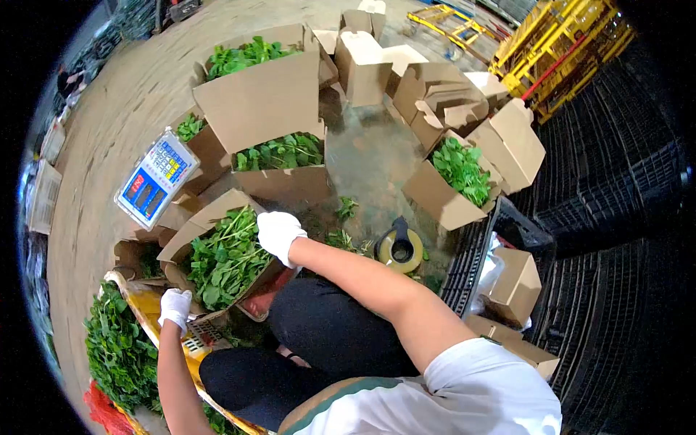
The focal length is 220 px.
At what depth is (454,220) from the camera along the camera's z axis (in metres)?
0.725

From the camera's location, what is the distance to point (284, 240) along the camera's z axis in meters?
0.348

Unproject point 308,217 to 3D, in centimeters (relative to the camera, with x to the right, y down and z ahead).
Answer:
(-16.4, -1.8, 76.4)

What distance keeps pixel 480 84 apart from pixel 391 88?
399 mm

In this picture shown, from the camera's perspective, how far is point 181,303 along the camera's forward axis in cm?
29.3

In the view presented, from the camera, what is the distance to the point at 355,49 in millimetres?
647

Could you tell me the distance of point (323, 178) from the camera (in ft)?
2.594

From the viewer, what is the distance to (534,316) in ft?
1.846

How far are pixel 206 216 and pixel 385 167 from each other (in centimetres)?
65.1

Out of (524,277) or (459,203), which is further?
(459,203)

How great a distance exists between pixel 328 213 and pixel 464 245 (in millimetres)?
502

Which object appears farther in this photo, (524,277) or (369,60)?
(369,60)

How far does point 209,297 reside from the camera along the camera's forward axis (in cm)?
38.6

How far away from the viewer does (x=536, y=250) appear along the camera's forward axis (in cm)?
64.6

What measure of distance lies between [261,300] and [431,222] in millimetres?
642

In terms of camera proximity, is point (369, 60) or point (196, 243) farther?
point (369, 60)

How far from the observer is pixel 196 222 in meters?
0.389

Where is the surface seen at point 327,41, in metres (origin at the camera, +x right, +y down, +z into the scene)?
(-0.135, -0.882, 0.812)

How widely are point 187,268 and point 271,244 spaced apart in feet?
1.018

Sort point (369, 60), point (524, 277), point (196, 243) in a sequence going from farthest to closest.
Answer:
point (369, 60) → point (524, 277) → point (196, 243)

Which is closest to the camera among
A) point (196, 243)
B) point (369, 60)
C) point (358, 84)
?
point (196, 243)

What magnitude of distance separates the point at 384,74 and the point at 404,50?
0.832ft

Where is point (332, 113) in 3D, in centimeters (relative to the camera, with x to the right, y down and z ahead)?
(-9.5, -45.5, 84.4)
